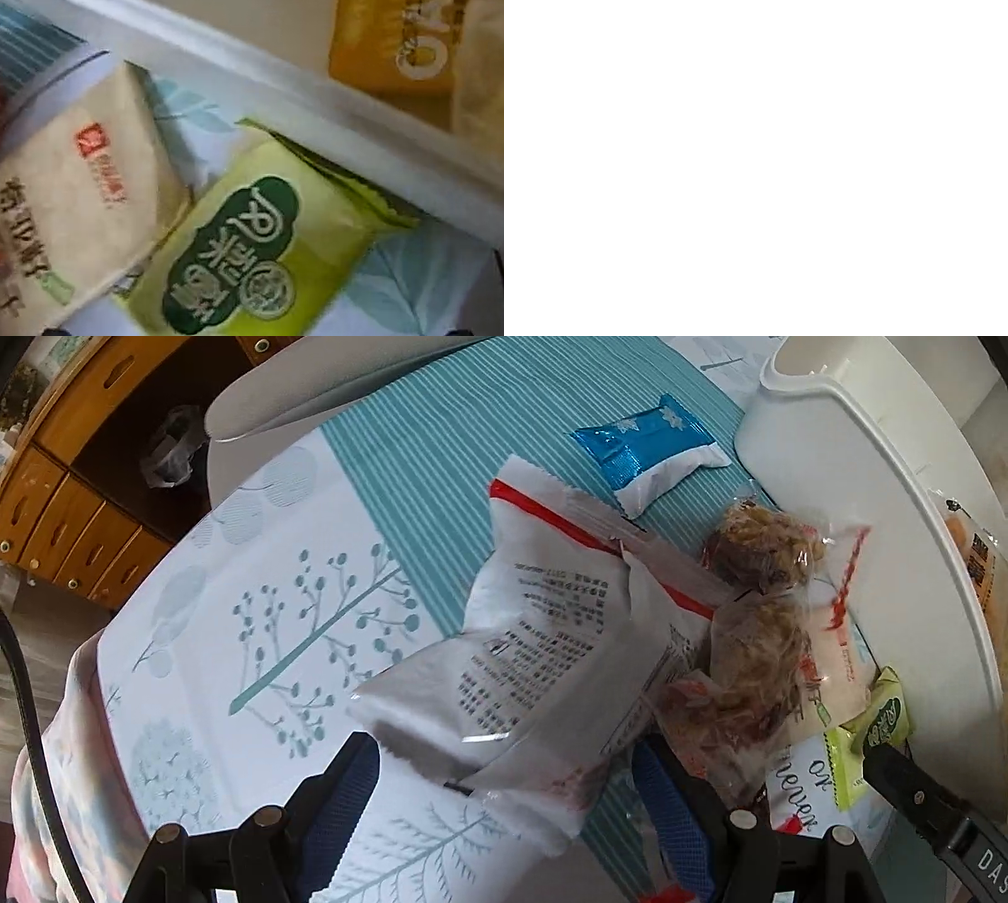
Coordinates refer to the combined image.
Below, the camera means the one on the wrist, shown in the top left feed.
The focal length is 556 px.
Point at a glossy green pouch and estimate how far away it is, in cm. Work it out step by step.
Position in the image: (255, 252)
Edge pixels: (192, 210), (317, 320)
Size in the image = √((317 − 192)² + (320 − 210)²) = 167 px
True size ≈ 4.3 cm
Distance from the camera = focal length × true size / size in the image = 556 × 4.3 / 167 = 14.3 cm
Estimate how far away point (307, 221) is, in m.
0.137
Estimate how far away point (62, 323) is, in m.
0.162
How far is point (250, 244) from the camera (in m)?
0.140
